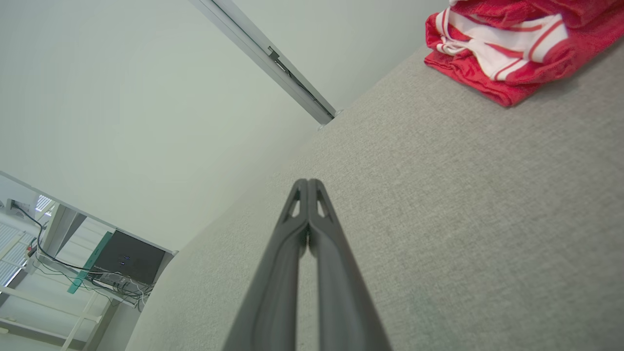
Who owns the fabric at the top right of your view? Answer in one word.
Unknown
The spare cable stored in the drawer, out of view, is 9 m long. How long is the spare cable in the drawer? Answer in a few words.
9 m long
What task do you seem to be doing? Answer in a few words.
Handling or folding cloth
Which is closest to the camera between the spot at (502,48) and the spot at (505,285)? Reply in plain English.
The closer one is the spot at (505,285).
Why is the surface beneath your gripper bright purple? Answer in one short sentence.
The surface beneath my gripper is grey, not purple.
